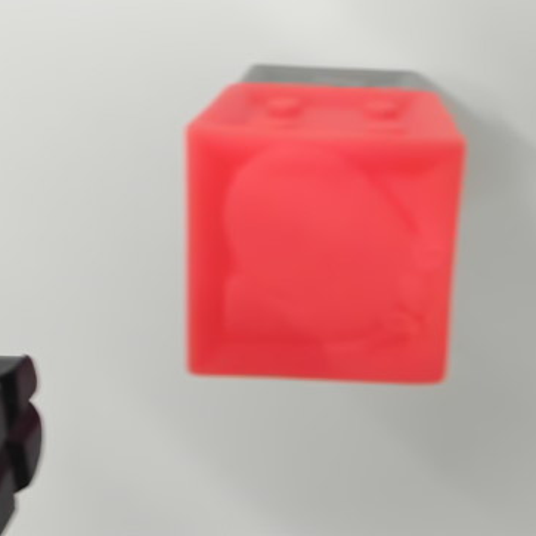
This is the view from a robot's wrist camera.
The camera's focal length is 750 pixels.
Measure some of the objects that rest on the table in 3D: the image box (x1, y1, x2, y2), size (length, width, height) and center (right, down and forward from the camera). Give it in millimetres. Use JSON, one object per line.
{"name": "red cube block", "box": [188, 66, 465, 382], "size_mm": [54, 53, 107], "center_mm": [16, -23, 199]}

